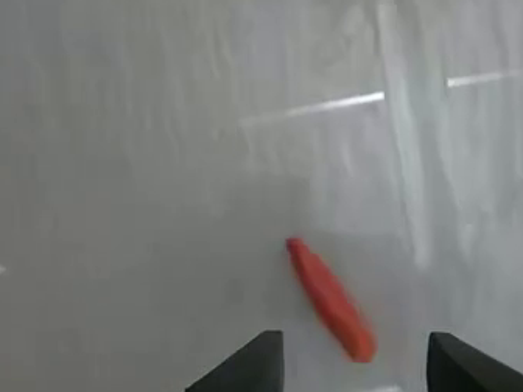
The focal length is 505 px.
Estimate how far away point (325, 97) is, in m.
0.197
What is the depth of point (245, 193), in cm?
19.8
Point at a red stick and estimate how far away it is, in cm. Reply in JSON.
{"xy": [329, 297], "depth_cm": 19.6}
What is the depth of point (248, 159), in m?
0.197
